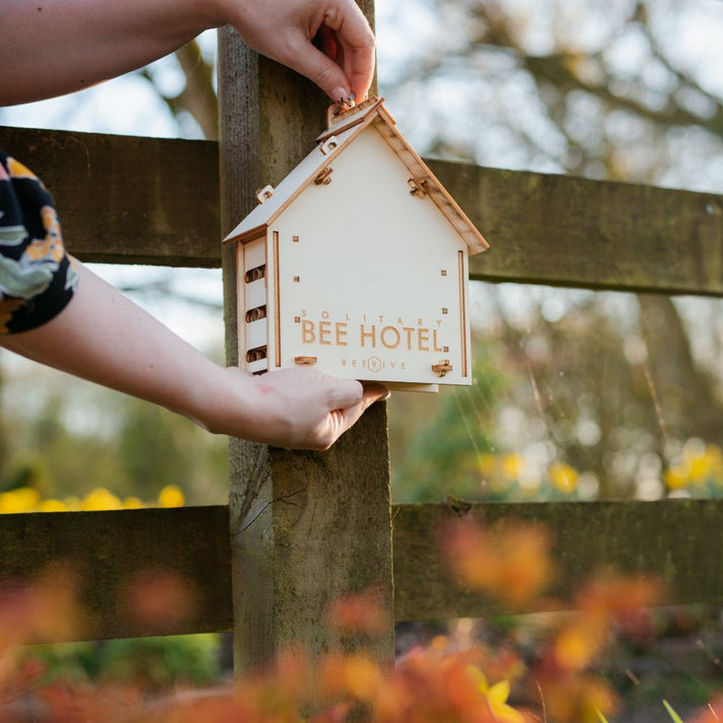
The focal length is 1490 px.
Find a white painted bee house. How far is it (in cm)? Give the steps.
Position in the image: (357, 264)
Edge pixels: (341, 114), (371, 379)
Span in the image = √((371 - 341)² + (379 - 114)²) = 267 px
Real span ≈ 19.3 cm
Distance from the camera = focal length · real span / span in the image = 1490 · 19.3 / 267 = 107.7 cm
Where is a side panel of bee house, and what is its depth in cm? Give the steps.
Position in the image: (252, 304)
Edge pixels: (251, 240), (254, 373)
Span in the image = √((254 - 251)² + (373 - 240)²) = 133 px
Real span ≈ 9.4 cm
Distance from the camera = focal length · real span / span in the image = 1490 · 9.4 / 133 = 105.3 cm
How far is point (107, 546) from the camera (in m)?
1.127
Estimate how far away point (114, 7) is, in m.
1.065
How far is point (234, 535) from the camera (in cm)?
114.2
